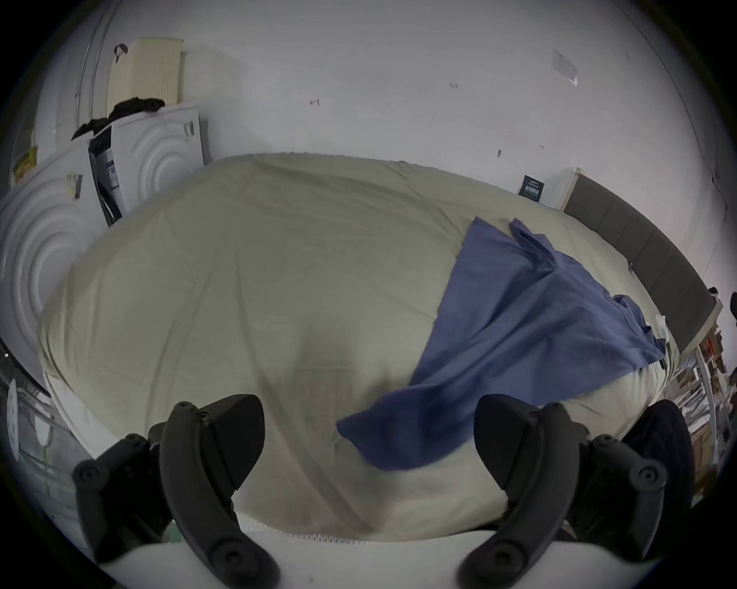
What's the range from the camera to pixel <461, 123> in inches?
31.6 in
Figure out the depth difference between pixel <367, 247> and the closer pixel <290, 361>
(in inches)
4.8 in
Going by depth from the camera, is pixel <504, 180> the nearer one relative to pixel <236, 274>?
no
